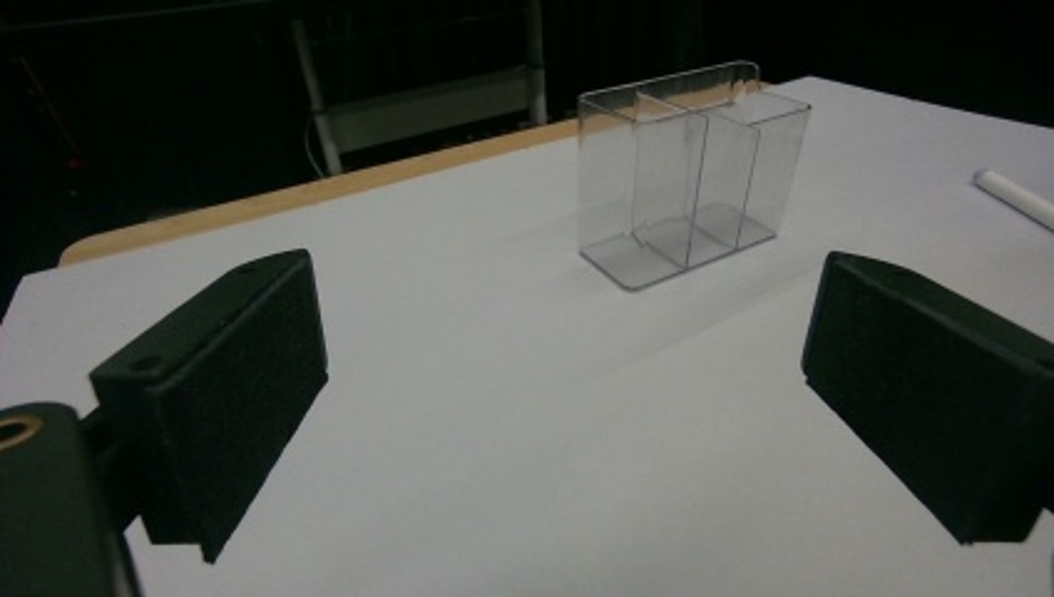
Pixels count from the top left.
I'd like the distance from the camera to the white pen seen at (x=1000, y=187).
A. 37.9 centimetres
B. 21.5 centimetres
A. 37.9 centimetres
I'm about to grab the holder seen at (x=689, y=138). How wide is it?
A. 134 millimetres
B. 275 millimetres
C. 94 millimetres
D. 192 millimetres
A. 134 millimetres
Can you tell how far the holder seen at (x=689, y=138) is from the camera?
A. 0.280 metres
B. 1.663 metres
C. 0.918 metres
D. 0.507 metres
A. 0.280 metres
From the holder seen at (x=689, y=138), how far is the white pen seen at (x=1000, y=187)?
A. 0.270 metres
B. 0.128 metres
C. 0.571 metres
A. 0.270 metres
